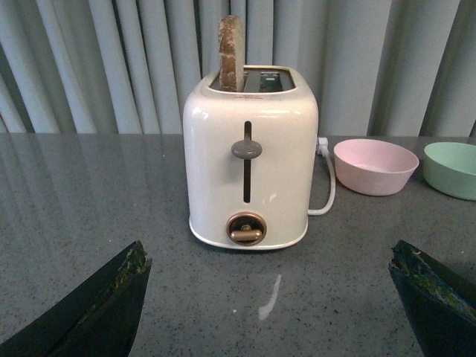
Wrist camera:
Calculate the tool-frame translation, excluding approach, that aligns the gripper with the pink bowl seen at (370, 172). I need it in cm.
The sideways and vertical offset from the gripper's axis to the pink bowl seen at (370, 172) is 16.6 cm right and 11.3 cm down.
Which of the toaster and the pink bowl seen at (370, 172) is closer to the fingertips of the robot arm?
Of the toaster and the pink bowl, the one the claw is nearest to is the toaster.
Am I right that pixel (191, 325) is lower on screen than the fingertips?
Yes.
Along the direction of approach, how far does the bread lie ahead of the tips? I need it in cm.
The bread lies ahead of the gripper tips, along the gripper axis, by 24.9 cm.
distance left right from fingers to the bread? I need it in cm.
The off-center distance of the bread from the gripper centerline is 1.5 cm left.
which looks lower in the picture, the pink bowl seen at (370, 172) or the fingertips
In the picture, the fingertips appear lower than the pink bowl seen at (370, 172).
